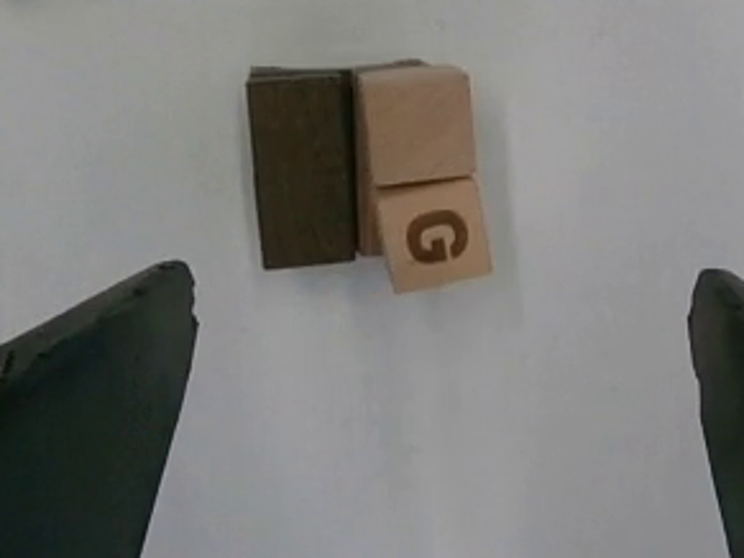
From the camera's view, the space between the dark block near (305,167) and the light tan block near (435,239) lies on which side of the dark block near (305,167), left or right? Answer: Right
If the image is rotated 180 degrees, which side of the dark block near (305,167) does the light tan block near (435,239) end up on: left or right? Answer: Left
